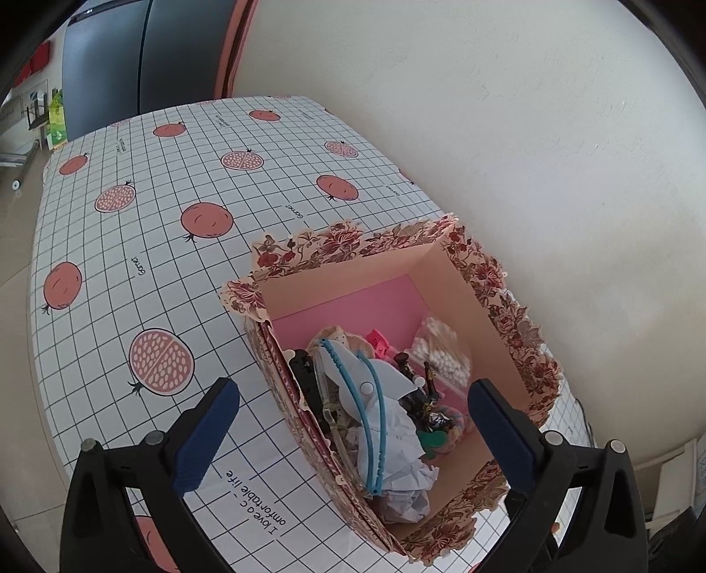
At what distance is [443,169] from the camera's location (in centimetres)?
51.3

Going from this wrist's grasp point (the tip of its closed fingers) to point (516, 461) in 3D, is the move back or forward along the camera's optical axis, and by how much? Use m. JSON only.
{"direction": "back", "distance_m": 0.069}

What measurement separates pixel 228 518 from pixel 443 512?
0.177m

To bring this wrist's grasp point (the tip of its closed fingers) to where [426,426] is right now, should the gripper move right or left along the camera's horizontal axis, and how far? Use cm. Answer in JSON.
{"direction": "right", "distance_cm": 7.6}

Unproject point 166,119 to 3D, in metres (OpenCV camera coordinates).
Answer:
(-0.397, -0.403, 0.386)

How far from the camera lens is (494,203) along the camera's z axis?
46.3cm

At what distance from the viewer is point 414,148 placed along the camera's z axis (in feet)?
1.764

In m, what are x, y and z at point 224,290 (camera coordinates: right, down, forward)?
(-0.081, -0.009, 0.164)

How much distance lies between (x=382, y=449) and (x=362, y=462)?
0.020 m

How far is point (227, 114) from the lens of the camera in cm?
45.7

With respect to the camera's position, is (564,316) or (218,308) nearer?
(218,308)

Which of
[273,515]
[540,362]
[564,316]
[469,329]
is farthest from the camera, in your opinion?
[564,316]

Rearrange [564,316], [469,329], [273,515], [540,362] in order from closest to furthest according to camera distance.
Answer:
[273,515] → [540,362] → [469,329] → [564,316]

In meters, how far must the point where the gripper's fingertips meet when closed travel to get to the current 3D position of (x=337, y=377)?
0.083

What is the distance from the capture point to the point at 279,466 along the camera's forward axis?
0.677 feet

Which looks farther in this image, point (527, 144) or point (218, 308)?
point (527, 144)

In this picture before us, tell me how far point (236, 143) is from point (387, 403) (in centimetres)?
48.8

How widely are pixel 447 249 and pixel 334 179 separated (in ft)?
0.823

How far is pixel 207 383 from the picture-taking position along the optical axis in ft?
0.717

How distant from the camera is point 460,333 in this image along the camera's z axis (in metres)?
0.318

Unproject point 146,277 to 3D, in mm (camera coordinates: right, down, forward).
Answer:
(-223, -29, 238)

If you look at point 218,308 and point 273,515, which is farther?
point 218,308

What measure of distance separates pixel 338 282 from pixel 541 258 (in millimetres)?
421

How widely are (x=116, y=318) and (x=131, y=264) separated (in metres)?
0.070

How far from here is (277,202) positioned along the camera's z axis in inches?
14.25

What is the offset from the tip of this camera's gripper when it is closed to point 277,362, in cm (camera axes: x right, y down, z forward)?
(-4.5, 0.2, 3.6)

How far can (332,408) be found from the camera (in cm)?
19.9
